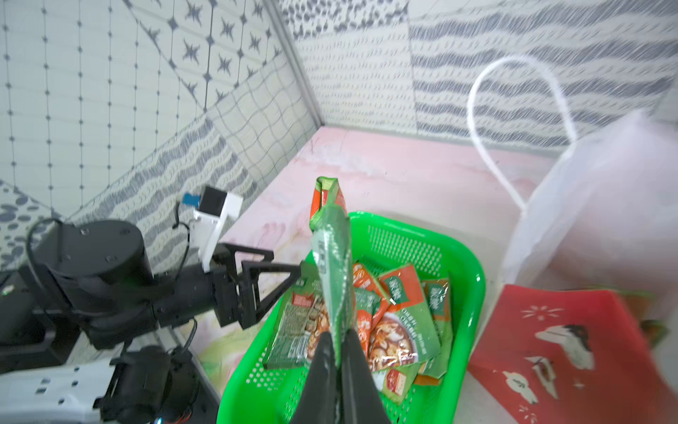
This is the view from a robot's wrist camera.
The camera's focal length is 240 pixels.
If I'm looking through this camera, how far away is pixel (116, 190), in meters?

0.52 m

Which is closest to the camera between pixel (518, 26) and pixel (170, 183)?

Pixel (518, 26)

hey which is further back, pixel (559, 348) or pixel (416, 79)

Pixel (416, 79)

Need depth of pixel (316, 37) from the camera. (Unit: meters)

0.68 m

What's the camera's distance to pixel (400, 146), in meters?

0.68 m

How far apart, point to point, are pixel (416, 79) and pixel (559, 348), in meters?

0.57 m

